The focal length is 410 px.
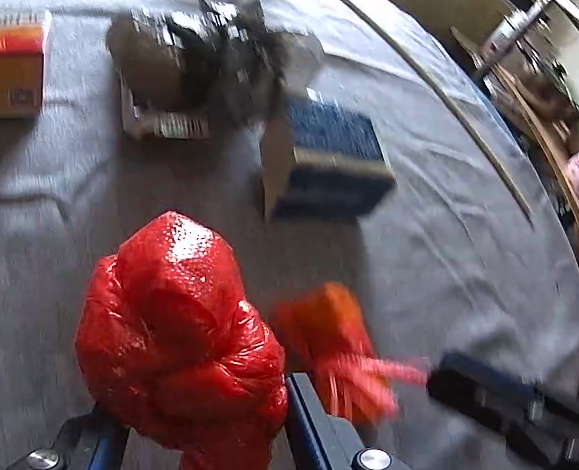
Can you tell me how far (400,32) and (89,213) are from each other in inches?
20.94

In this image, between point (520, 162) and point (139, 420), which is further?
point (520, 162)

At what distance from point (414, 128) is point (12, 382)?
37.5 cm

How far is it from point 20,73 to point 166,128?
84 mm

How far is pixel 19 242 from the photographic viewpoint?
0.15m

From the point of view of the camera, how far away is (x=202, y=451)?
92 millimetres

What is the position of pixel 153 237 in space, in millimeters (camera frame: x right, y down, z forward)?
(-32, 0, 91)

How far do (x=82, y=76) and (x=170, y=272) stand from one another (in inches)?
7.94

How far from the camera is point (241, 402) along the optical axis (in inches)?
3.42

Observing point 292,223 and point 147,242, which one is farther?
point 292,223

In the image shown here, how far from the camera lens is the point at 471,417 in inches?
5.49

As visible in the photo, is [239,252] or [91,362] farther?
[239,252]

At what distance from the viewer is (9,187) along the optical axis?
0.532 feet

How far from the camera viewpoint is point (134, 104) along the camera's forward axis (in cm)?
20.0

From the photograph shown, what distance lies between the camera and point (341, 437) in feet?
0.29

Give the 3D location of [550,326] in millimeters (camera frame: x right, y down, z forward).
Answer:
(266, 79, 338)

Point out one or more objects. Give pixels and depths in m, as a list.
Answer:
- crumpled red plastic bag (182, 348): 0.084 m

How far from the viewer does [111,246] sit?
17.4 cm
